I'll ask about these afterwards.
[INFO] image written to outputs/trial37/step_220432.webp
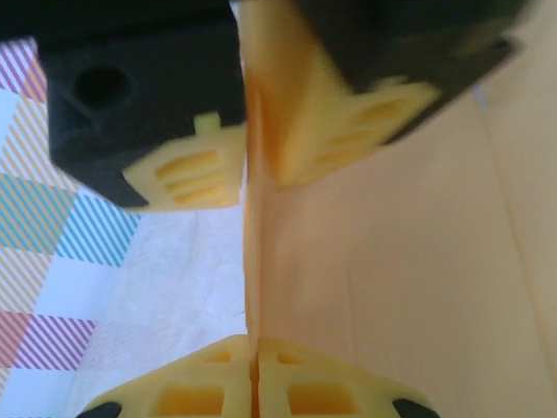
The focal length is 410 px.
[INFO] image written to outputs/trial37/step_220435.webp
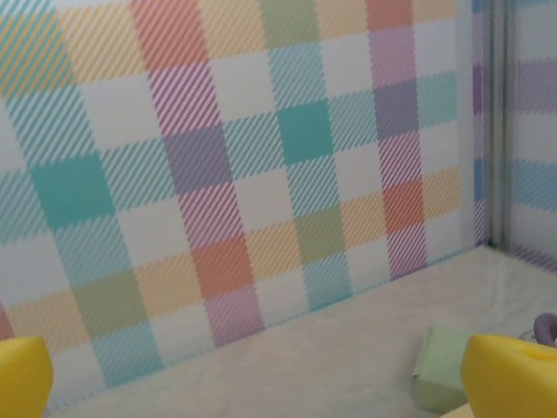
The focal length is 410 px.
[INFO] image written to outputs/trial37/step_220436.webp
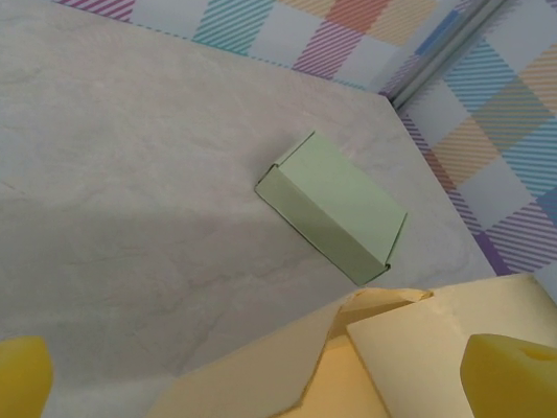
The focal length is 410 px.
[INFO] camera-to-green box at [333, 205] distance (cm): 41.3
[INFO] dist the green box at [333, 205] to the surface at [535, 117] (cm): 41.9
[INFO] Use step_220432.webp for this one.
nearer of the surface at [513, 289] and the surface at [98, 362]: surface at [513, 289]
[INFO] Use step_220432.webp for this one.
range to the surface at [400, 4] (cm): 3.9
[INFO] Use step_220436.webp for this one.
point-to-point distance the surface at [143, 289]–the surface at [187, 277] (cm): 3.8
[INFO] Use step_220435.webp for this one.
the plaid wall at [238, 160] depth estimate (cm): 61.5
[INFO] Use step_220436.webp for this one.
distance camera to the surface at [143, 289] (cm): 29.9
